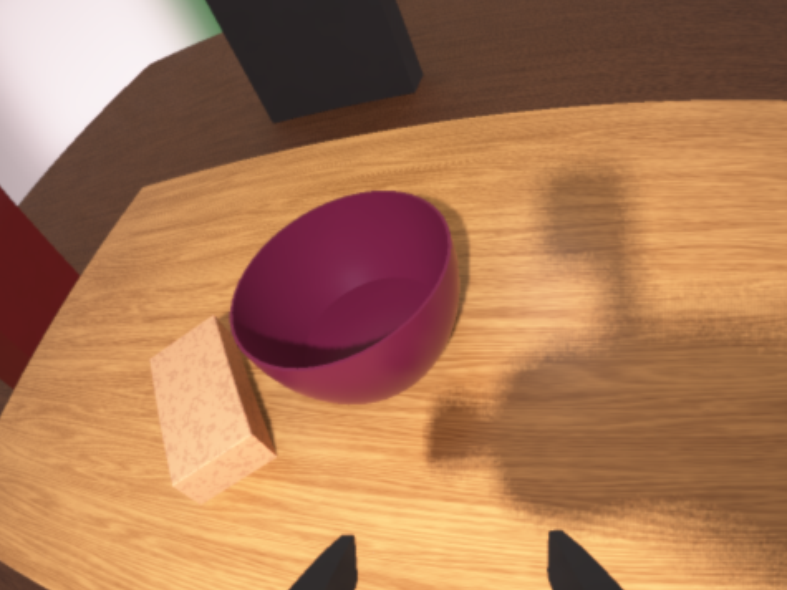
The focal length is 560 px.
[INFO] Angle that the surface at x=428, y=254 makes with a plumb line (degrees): 21 degrees
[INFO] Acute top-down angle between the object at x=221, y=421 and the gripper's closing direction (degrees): 62 degrees
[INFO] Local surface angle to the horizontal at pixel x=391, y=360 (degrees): 83 degrees
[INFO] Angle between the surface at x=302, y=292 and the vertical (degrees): 22 degrees
